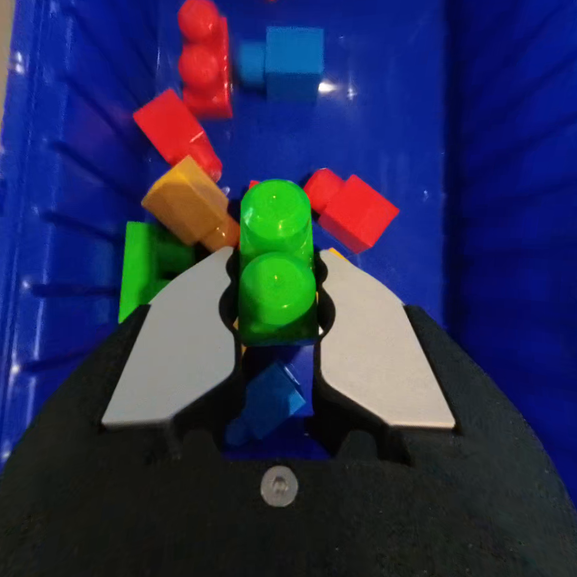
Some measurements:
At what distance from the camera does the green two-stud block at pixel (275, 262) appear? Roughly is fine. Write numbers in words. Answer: ten centimetres
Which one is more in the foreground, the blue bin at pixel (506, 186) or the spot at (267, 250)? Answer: the spot at (267, 250)
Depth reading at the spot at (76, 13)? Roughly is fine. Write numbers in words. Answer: thirteen centimetres
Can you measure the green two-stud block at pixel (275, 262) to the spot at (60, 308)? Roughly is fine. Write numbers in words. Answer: eleven centimetres
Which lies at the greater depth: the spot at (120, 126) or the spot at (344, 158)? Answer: the spot at (344, 158)
